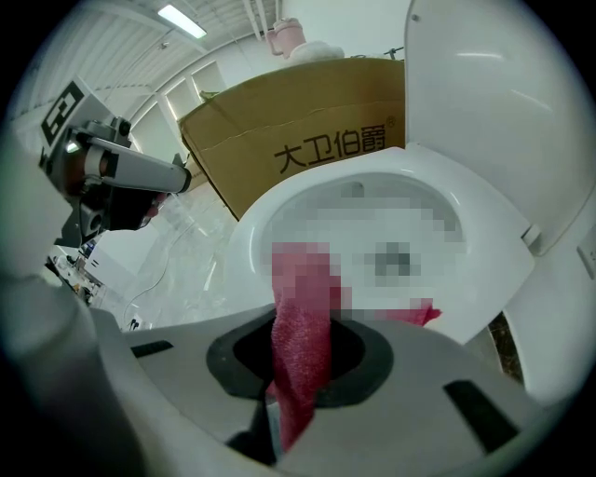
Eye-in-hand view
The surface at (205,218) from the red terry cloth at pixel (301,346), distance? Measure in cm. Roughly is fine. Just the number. 154
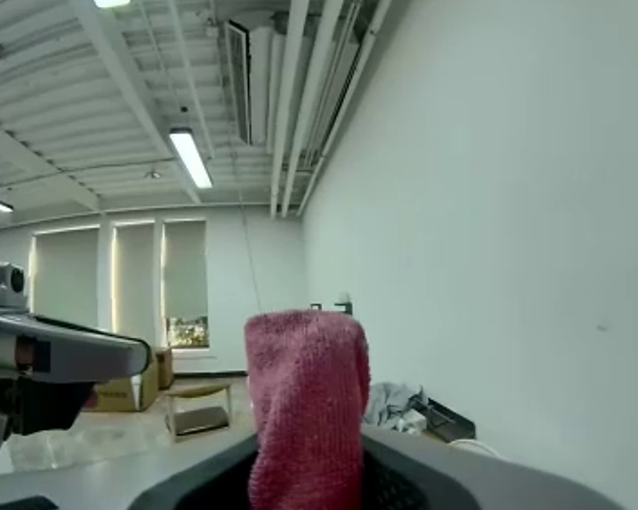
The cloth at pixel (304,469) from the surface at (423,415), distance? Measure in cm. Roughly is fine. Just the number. 109
